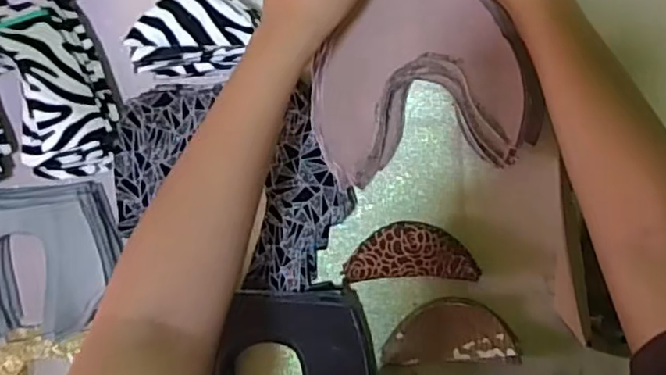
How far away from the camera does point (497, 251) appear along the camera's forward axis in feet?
1.817

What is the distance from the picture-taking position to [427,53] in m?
0.499

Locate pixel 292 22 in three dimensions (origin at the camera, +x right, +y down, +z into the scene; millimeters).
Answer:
(-25, -108, 401)

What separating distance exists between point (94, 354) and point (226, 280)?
77mm

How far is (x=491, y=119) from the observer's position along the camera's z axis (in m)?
0.501

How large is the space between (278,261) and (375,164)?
0.120m

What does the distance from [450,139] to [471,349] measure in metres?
0.186

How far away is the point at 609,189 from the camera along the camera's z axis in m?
0.352

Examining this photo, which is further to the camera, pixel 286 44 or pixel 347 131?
pixel 347 131

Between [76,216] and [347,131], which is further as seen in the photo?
[76,216]

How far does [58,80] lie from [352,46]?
0.245 metres

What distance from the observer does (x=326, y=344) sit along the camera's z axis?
0.549 metres

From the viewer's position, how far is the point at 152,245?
1.215 ft

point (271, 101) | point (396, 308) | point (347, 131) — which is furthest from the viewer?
point (396, 308)

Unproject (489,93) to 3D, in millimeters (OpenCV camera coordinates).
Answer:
(131, -78, 499)

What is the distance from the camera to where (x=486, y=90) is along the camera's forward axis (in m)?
0.499

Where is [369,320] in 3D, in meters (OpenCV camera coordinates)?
(0.036, 0.119, 0.573)

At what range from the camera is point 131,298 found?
0.358 metres

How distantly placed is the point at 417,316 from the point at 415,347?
28mm

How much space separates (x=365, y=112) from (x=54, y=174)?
278mm

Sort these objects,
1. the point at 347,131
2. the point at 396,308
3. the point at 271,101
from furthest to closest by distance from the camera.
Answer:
the point at 396,308
the point at 347,131
the point at 271,101

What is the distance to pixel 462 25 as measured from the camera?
1.613 feet

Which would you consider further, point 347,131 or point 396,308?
point 396,308
